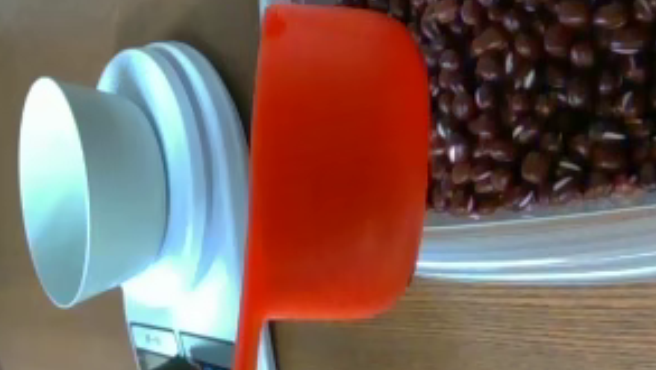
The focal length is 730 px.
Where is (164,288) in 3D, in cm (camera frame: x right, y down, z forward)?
(-8.8, 5.5, 38.5)

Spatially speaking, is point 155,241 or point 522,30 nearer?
point 522,30

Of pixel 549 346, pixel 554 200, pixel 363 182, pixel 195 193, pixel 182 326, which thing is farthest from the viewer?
pixel 182 326

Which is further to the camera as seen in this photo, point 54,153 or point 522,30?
point 54,153

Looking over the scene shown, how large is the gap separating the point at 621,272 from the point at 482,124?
0.05 m

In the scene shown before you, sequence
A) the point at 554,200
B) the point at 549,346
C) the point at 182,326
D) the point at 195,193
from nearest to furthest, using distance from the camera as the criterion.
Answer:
the point at 554,200 → the point at 549,346 → the point at 195,193 → the point at 182,326

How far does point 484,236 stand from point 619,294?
3.01 inches

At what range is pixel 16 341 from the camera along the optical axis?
80.7 cm

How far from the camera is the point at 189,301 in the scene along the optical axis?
0.39 m

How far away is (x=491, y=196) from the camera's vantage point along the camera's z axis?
18.4cm

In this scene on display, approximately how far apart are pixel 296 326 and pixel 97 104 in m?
0.14

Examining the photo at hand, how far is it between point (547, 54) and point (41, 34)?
574 mm

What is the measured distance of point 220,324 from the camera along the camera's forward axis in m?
0.36

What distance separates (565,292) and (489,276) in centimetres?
7.9

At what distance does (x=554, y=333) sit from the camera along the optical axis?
9.26 inches

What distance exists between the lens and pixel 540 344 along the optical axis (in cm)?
24.0

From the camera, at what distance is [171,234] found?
361 mm

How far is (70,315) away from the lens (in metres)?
0.64

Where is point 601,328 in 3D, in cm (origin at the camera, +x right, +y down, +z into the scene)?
(8.0, 4.2, 22.2)

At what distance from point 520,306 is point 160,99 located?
203 mm

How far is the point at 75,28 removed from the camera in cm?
57.0

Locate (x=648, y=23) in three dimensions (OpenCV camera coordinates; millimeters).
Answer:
(67, -34, 161)
